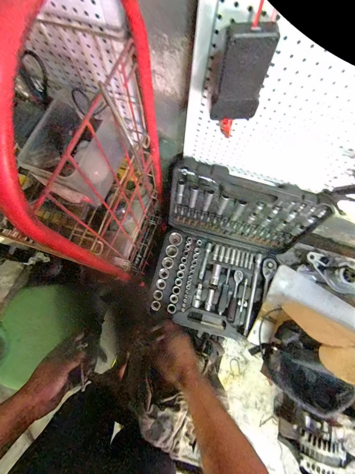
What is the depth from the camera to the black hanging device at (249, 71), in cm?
29.3
